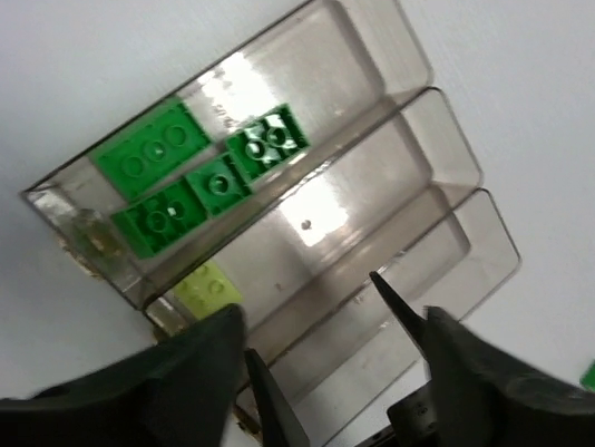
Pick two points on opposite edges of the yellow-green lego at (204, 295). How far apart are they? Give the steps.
Physical span ~ 3.2 cm
Opposite edges: (187, 309), (227, 278)
Span in pixels = sqrt((227 - 187)**2 + (309 - 278)**2) = 51 px
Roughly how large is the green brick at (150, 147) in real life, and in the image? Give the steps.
Physical span ~ 6.3 cm
Opposite edges: (108, 179), (191, 117)
Span in pixels = sqrt((191 - 108)**2 + (179 - 117)**2) = 104 px
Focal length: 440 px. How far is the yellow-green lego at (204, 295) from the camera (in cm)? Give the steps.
Depth = focal length * physical span / span in pixels = 440 * 3.2 / 51 = 27.6 cm
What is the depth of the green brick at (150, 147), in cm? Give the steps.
Depth = focal length * physical span / span in pixels = 440 * 6.3 / 104 = 26.7 cm
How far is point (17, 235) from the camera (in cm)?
26.1
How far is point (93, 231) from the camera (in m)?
0.240
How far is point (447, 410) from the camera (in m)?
0.114
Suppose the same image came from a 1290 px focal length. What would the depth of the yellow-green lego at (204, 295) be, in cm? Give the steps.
Depth = focal length * physical span / span in pixels = 1290 * 3.2 / 51 = 80.9 cm
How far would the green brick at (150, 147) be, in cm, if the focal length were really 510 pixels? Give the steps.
Depth = focal length * physical span / span in pixels = 510 * 6.3 / 104 = 30.9 cm
